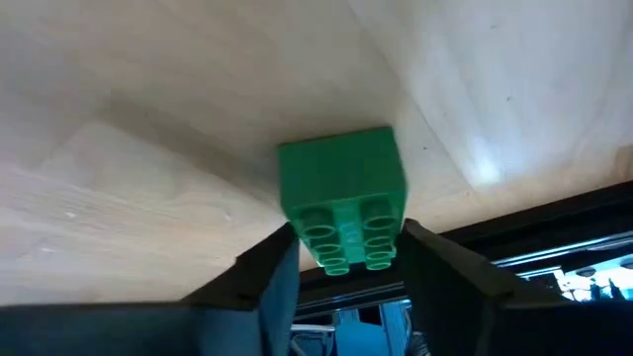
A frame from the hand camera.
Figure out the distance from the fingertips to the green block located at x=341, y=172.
That's about 34 mm.
